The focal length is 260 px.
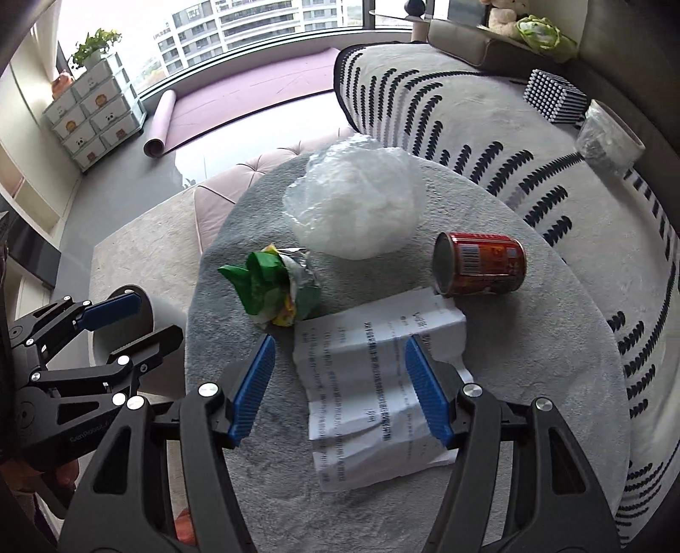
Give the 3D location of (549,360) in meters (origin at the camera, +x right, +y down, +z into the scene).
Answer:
(0.242, 0.101, 0.217)

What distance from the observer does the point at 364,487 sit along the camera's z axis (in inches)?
7.07

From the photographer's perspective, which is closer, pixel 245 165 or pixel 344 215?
pixel 344 215

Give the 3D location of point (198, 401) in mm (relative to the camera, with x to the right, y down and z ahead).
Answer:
(-46, 41, 68)

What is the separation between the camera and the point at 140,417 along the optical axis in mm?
55

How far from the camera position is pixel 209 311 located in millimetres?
264

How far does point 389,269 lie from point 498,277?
0.117m

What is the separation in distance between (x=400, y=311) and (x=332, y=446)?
139 millimetres

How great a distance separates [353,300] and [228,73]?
232.3 cm

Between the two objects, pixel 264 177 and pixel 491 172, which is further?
pixel 491 172

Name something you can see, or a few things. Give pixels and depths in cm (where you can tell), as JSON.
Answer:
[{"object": "printed paper sheet", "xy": [374, 396], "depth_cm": 21.7}, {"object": "grey trash bin", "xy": [160, 316], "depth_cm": 41.6}, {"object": "patterned sofa cover", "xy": [489, 127], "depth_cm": 39.6}, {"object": "crumpled green wrapper", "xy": [271, 282], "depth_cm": 19.8}, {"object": "clear tub", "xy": [607, 139]}, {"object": "grey fleece blanket", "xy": [382, 506]}]

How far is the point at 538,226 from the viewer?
0.351 metres

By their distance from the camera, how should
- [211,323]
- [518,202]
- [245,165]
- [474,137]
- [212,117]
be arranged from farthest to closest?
[212,117] → [245,165] → [474,137] → [518,202] → [211,323]

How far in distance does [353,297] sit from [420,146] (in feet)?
1.622

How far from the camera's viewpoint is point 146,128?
4.458 ft

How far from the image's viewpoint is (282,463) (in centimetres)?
19.4

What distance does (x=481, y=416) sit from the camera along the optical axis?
2.46 inches

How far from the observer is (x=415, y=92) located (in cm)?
49.9
